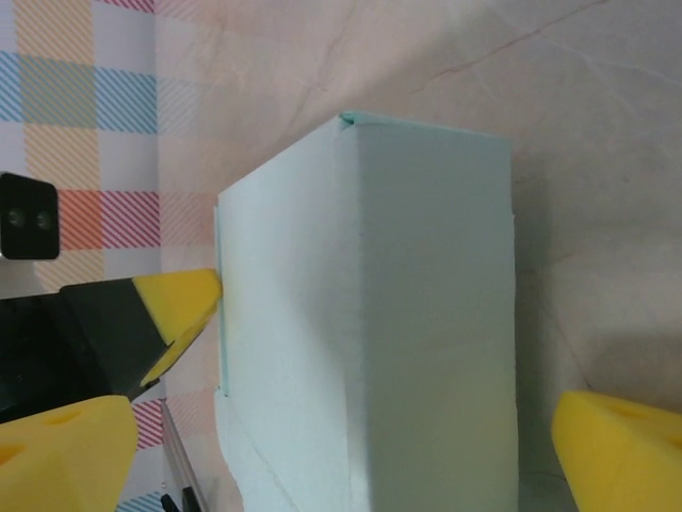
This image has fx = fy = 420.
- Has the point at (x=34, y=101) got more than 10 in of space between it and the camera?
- yes
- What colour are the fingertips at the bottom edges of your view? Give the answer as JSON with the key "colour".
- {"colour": "yellow"}
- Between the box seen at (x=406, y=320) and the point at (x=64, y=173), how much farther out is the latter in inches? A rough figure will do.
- 20 in
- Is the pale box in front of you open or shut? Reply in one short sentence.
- The box looks shut.
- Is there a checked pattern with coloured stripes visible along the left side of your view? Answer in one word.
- Yes
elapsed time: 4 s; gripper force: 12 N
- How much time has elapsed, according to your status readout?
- 4 seconds
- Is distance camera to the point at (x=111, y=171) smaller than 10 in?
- no
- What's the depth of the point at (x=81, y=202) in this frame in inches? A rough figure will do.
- 24 in
